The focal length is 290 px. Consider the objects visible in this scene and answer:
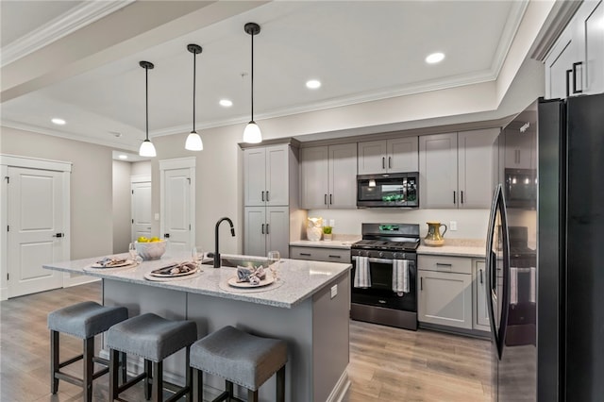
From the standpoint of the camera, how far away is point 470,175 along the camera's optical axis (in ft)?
11.4

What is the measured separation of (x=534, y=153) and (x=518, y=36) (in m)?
1.67

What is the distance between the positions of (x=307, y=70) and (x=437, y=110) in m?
1.51

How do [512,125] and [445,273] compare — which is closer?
[512,125]

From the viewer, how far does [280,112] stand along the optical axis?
4.12 meters

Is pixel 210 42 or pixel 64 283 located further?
pixel 64 283

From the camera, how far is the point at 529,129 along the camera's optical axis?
1.04 meters

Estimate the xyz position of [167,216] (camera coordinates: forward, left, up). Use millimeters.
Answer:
(5184, 2375, -275)

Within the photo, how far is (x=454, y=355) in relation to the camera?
9.32 ft

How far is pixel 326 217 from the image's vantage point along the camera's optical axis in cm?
459

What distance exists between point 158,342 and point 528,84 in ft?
10.6

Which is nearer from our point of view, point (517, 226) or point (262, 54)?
point (517, 226)

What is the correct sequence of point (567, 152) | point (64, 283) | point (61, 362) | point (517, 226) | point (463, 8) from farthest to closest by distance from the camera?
1. point (64, 283)
2. point (61, 362)
3. point (463, 8)
4. point (517, 226)
5. point (567, 152)

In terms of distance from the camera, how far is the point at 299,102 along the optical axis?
151 inches

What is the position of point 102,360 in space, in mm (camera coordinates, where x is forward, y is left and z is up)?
(2244, 1526, -1223)

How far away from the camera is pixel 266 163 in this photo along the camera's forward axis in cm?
437

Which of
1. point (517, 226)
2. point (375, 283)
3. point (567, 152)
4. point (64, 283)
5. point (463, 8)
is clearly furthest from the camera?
point (64, 283)

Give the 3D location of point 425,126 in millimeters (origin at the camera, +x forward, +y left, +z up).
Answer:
(3576, -1501, 903)

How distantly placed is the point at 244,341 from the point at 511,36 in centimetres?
287

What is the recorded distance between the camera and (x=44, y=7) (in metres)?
2.09

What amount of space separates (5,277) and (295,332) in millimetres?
5317

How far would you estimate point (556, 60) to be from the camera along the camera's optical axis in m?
1.70

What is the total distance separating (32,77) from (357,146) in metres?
3.46
